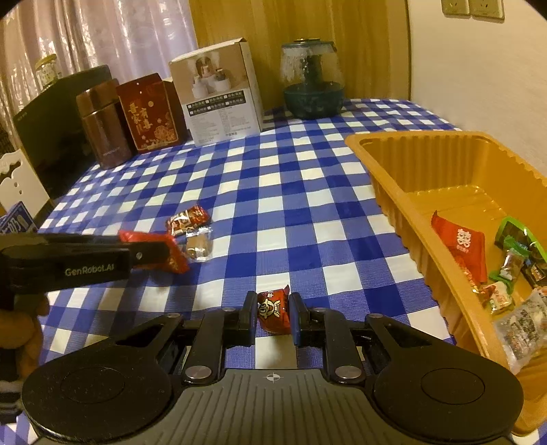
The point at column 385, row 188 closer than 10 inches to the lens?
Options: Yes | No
Yes
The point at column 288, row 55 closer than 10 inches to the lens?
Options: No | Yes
No
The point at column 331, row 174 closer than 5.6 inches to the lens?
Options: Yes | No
No
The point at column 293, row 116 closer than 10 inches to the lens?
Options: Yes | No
No
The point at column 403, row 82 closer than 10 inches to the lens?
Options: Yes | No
No
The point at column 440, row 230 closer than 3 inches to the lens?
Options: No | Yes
No
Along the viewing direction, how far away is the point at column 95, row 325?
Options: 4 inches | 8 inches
8 inches
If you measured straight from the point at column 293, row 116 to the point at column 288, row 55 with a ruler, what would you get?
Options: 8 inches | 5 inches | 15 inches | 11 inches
5 inches
